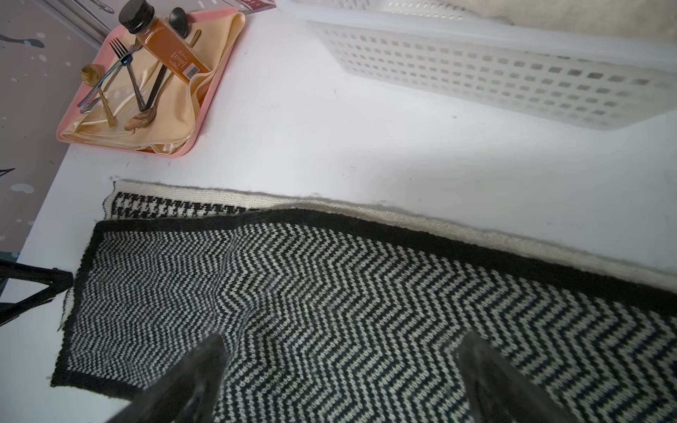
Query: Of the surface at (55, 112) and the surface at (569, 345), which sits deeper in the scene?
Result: The surface at (55, 112)
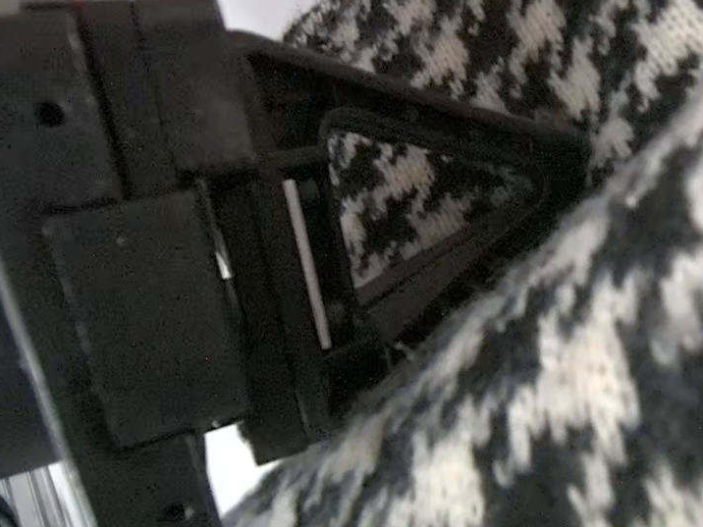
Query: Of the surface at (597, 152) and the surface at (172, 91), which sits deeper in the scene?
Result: The surface at (597, 152)
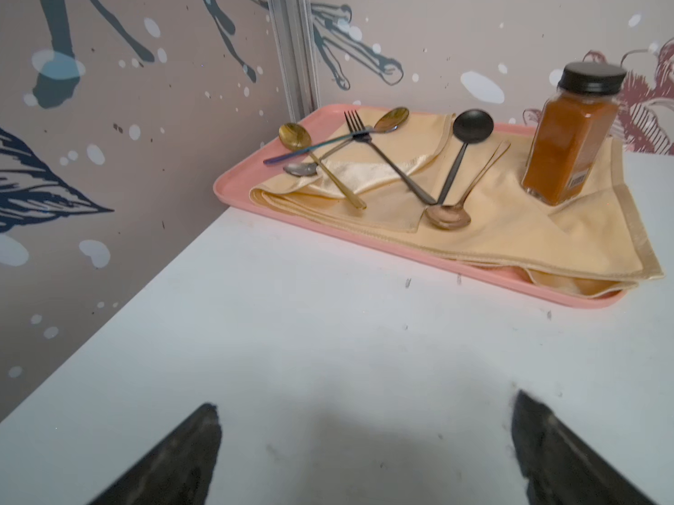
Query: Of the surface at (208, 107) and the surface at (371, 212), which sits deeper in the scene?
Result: The surface at (208, 107)
